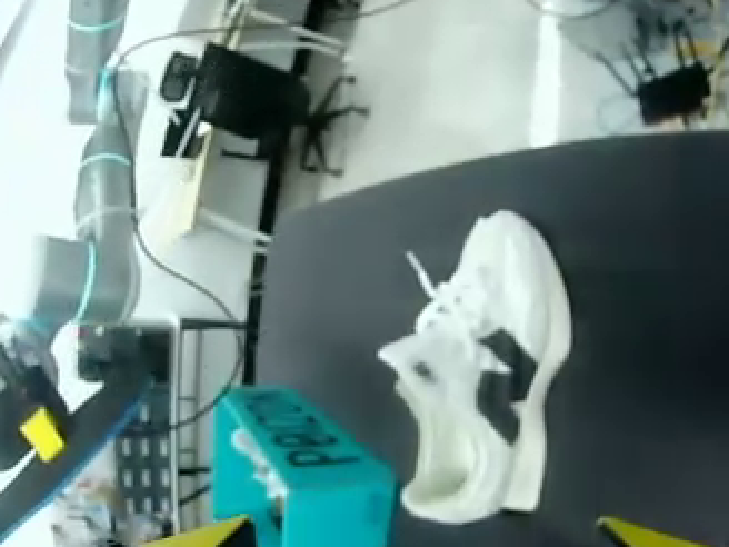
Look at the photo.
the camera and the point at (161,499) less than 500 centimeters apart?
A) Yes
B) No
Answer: A) Yes
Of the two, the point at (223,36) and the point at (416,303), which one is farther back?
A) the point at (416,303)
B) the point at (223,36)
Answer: B) the point at (223,36)
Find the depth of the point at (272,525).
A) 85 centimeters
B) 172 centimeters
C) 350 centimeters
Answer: A) 85 centimeters
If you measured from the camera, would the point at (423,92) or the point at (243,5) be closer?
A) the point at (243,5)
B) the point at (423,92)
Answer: B) the point at (423,92)
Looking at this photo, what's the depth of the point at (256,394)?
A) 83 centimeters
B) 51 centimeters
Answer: A) 83 centimeters
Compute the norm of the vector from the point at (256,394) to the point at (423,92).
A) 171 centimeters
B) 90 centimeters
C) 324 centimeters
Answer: A) 171 centimeters
